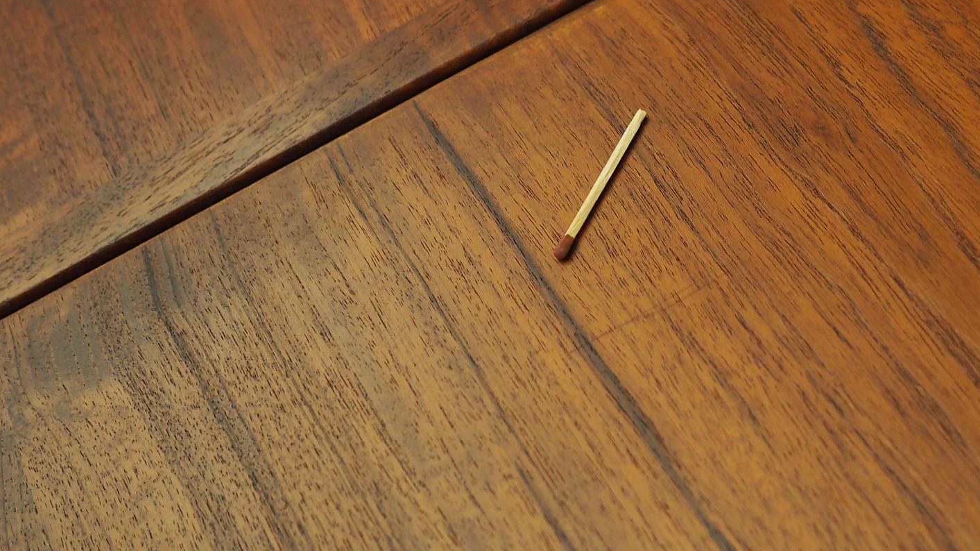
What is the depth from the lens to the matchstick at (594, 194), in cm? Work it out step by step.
Edge pixels: (645, 111), (557, 259)
Real size parallel to the image plane ≈ 4.2 cm
Size in pixels = √((645 − 557)² + (259 − 111)²) = 172 px
Focal length ≈ 1360 px
Depth = focal length × real size ÷ size in pixels = 1360 × 4.2 ÷ 172 = 33.2 cm
